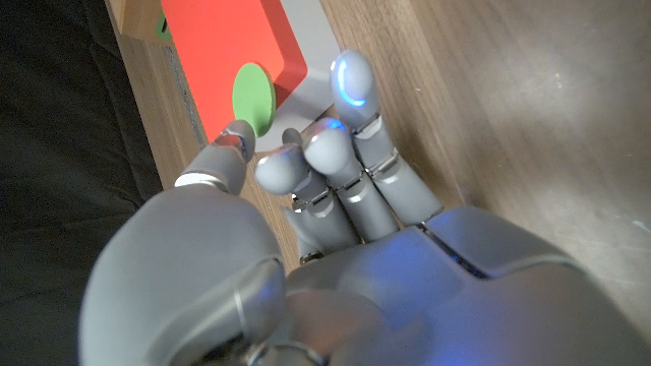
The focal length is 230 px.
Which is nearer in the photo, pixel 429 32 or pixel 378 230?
pixel 378 230

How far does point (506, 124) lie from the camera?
5.35 inches

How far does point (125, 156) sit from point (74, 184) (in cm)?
10.5

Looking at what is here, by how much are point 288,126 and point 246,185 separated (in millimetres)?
146

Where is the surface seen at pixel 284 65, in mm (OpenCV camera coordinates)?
(-22, -68, 137)

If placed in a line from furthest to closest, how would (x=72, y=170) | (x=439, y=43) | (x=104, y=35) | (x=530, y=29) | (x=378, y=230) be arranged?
(x=104, y=35) > (x=72, y=170) > (x=439, y=43) > (x=530, y=29) > (x=378, y=230)

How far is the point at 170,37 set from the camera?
319 mm

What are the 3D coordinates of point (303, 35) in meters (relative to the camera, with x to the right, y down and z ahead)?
(-0.012, -0.100, 0.160)

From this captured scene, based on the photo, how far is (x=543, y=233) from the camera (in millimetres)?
134

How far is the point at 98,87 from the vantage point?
1.771ft

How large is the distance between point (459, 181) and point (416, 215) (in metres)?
0.09

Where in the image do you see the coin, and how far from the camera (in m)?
[253,97], 0.152 m

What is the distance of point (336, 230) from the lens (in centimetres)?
9.9

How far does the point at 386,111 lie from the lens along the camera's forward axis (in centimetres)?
18.0

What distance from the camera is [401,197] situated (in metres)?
0.09

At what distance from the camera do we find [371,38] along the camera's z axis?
0.580 ft

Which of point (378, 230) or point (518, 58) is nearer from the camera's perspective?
point (378, 230)

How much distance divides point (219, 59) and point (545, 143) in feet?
0.73
